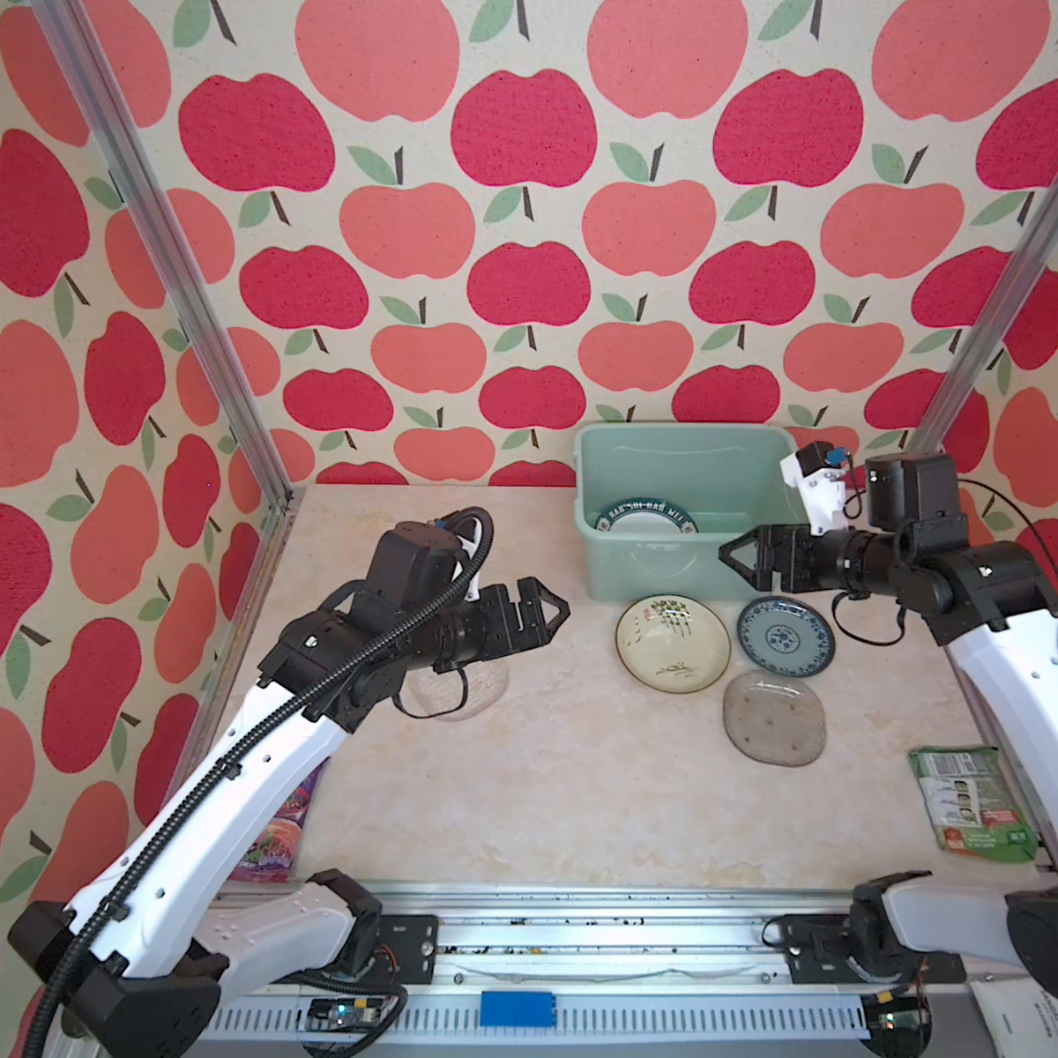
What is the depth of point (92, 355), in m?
0.765
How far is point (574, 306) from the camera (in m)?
0.999
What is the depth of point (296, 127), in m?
0.812
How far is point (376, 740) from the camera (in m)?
0.923
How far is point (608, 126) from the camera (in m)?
0.829
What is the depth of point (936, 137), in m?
0.824
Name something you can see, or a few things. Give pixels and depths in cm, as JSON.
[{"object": "green snack bag", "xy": [979, 789], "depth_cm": 85.8}, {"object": "blue block on rail", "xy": [530, 1008], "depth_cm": 72.4}]
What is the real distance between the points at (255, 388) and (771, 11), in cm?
90.9
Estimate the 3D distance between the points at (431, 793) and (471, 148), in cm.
85.6
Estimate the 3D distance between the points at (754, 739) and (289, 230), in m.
0.972
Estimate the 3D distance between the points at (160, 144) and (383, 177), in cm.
27.3
